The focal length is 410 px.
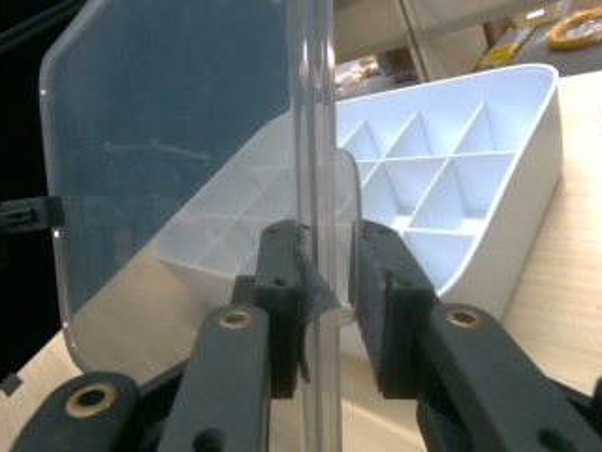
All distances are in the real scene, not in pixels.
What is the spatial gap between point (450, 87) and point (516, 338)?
21.6 centimetres

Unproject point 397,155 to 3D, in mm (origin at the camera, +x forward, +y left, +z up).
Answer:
(368, -86, 63)

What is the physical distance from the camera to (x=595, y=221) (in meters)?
0.280

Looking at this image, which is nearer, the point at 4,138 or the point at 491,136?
the point at 491,136

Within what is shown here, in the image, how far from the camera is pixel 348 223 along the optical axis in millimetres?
96

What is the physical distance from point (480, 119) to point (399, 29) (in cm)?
160.2

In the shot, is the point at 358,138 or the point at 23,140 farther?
the point at 23,140

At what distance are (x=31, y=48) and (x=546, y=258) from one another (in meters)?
1.256

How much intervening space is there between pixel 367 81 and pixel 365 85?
0.061m

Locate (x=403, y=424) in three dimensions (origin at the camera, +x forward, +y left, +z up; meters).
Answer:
(0.237, -0.059, -0.115)

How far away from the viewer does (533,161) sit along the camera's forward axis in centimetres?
25.9

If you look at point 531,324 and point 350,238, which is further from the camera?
point 531,324

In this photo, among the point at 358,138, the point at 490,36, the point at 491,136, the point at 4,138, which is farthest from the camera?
the point at 490,36

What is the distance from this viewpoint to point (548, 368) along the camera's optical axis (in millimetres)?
225

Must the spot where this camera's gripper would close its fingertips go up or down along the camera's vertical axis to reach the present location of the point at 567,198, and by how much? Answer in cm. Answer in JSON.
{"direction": "up", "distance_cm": 2.6}

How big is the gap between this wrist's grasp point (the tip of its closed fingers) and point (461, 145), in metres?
0.251

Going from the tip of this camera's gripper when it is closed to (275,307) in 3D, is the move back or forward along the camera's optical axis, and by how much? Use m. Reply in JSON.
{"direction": "back", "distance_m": 0.037}

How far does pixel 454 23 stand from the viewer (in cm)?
168.5

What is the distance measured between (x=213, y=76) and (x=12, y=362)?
1.247 m

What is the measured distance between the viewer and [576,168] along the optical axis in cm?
32.4

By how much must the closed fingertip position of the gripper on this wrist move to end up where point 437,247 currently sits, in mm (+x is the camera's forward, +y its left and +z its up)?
(148, -81, -7)

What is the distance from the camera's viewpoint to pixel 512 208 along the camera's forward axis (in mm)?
239

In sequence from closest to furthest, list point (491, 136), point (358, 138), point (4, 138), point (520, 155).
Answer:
point (520, 155)
point (491, 136)
point (358, 138)
point (4, 138)

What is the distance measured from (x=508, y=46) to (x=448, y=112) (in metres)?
2.089

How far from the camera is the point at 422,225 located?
0.955ft

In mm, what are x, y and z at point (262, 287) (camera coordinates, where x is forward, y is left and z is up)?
(75, 7, -11)

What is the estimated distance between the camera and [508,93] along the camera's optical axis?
0.330 m
